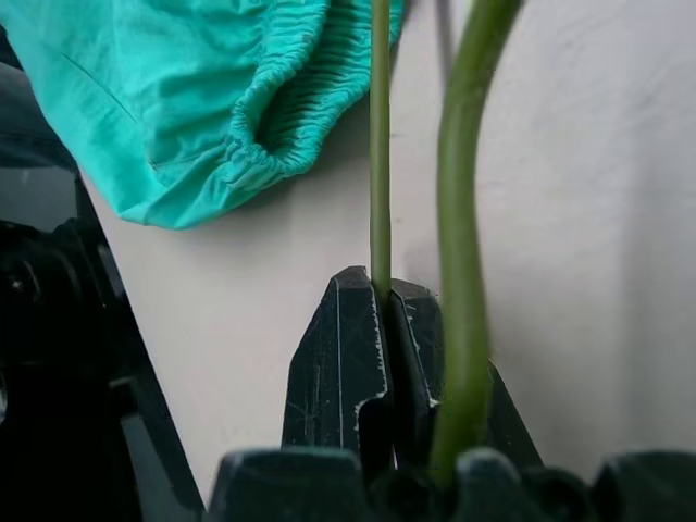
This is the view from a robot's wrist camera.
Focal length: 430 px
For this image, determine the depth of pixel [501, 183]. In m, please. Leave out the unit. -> 0.103
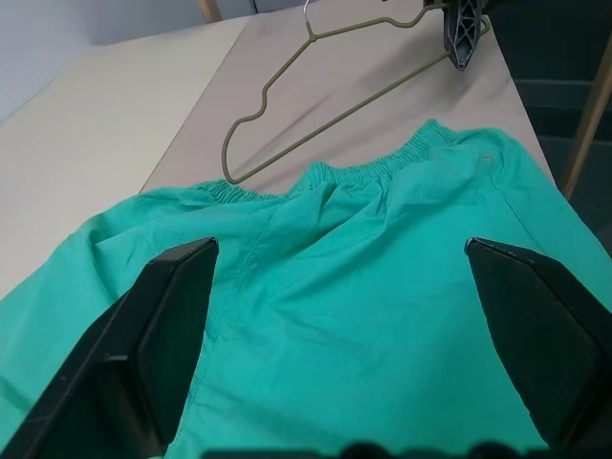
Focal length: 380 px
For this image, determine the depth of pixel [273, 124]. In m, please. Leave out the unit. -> 0.414
